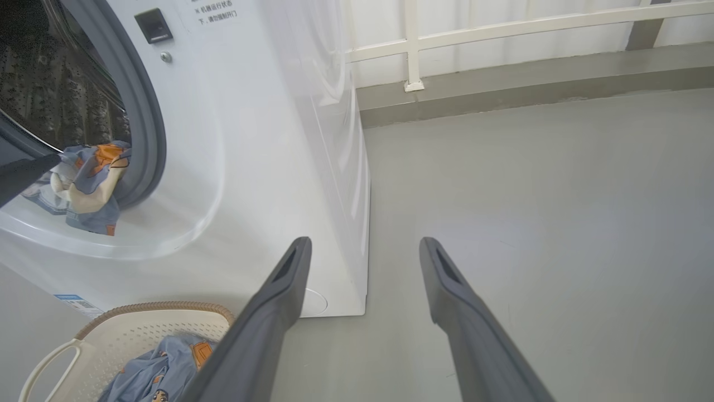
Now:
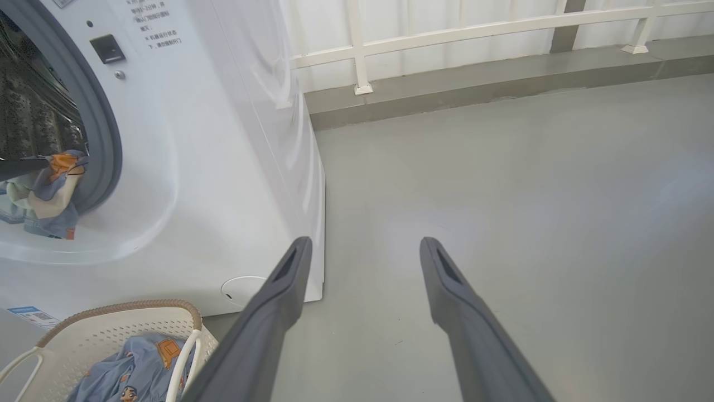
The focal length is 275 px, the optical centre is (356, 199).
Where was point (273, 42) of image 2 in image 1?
[330, 29]
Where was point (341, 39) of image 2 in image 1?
[394, 33]
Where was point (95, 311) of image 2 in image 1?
[134, 307]
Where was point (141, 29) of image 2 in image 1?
[192, 1]
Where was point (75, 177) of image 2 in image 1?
[117, 170]
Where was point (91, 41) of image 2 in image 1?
[136, 17]
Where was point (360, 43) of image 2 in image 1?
[415, 36]
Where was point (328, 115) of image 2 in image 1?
[375, 112]
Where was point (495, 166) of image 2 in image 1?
[565, 175]
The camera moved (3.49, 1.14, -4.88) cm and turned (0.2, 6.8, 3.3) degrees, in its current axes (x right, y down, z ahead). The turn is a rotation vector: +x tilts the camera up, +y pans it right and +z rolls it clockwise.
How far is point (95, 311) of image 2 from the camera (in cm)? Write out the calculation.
Same point in image 1: (134, 307)
Lens distortion: too large to triangulate
Depth ~ 42.0 cm
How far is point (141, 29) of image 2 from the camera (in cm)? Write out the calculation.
Same point in image 1: (192, 1)
Lens distortion: too large to triangulate
Depth ~ 21.0 cm
